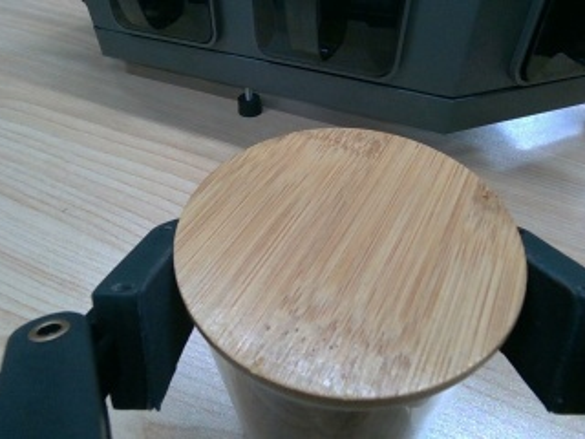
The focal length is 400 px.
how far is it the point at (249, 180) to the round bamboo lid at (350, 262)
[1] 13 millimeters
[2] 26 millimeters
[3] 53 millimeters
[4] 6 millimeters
2
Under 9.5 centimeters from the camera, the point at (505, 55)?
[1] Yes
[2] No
2
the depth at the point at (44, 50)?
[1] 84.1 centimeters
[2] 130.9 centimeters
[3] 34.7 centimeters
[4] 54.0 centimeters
3
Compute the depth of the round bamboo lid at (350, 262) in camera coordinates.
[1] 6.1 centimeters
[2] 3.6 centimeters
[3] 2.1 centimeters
1
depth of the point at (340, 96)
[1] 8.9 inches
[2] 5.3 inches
1
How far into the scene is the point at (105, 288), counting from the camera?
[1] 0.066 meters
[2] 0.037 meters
1
